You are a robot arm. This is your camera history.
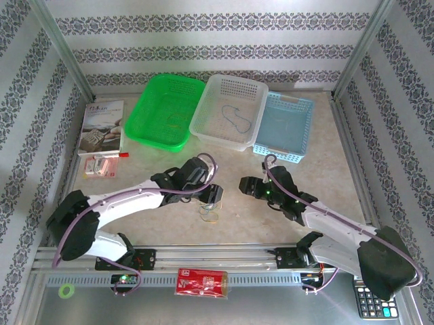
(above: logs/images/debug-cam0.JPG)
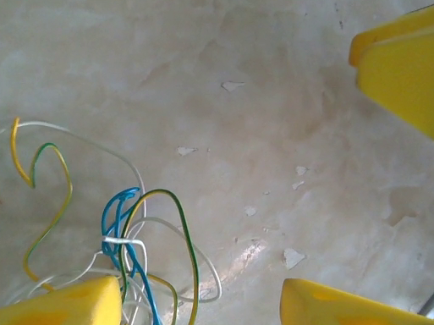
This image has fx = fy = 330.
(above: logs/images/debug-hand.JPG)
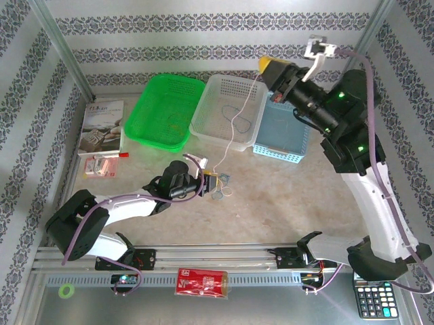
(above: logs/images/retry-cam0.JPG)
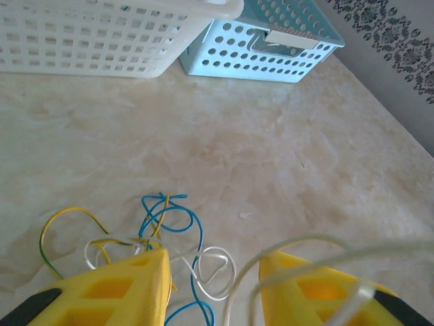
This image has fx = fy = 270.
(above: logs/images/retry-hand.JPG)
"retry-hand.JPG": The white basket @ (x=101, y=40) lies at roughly nineteen centimetres from the camera.
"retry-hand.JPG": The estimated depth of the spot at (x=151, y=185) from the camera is twenty-one centimetres.
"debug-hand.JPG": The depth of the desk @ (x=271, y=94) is twenty-two centimetres.
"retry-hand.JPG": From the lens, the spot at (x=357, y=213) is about thirty-one centimetres away.
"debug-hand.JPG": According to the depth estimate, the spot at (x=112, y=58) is eighteen centimetres from the camera.
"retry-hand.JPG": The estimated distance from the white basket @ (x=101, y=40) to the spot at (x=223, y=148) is fourteen centimetres.
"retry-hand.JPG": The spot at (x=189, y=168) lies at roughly twenty-four centimetres from the camera.
